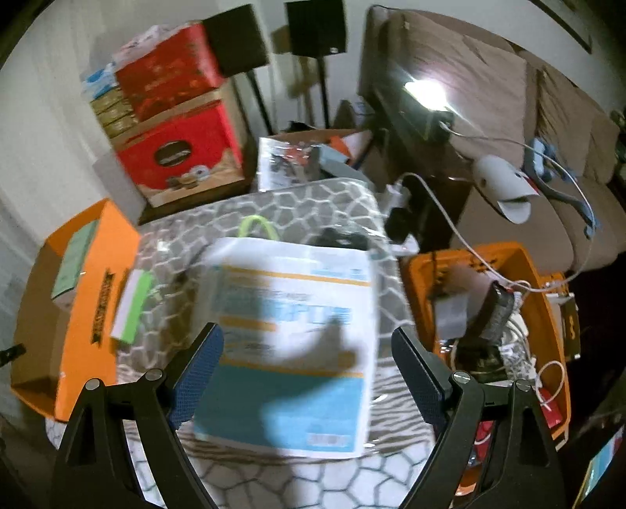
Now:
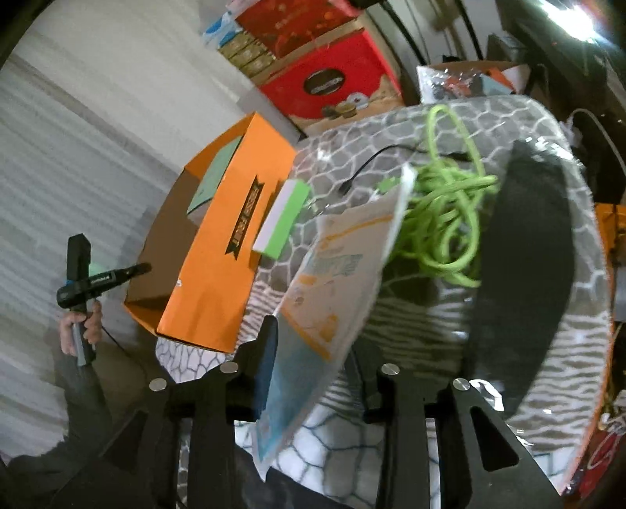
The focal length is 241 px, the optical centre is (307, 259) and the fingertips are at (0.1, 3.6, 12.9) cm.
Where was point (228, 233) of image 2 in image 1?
[91, 324]
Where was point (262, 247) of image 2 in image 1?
[119, 334]
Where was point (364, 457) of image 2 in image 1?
[250, 488]
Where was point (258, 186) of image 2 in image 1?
[109, 278]
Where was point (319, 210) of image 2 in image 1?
[161, 298]
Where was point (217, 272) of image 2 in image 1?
[88, 360]
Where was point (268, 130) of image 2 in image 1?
[117, 218]
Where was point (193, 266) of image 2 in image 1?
[69, 356]
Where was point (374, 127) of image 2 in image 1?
[206, 217]
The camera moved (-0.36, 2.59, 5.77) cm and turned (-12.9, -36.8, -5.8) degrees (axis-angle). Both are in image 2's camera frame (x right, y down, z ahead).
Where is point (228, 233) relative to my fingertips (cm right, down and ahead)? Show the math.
In image 1: (91, 324)
Lens distortion: too large to triangulate
Estimated depth ≈ 23.3 cm
Right of the camera ≈ -8.0 cm
Down from the camera ≈ -2.7 cm
From the fingertips = (right, down, depth) - fingertips = (-8.0, -2.7, 23.3) - (0.1, 3.6, 12.9) = (-8.1, -6.3, 10.4) cm
Is that point where the fingertips would close? no
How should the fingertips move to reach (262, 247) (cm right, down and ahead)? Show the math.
In image 1: (119, 334)
Lens distortion: too large to triangulate
Estimated depth ≈ 25.4 cm
Right of the camera = (x - centre x) × depth / focal length = (262 - 307) × 25.4 / 241 = -4.7 cm
Down from the camera = (y - centre y) × depth / focal length = (247 - 259) × 25.4 / 241 = -1.3 cm
From the fingertips = (right, down, depth) - fingertips = (-4.7, -1.3, 25.4) - (0.1, 3.6, 12.9) = (-4.8, -4.9, 12.5) cm
Is that point where the fingertips would close? no
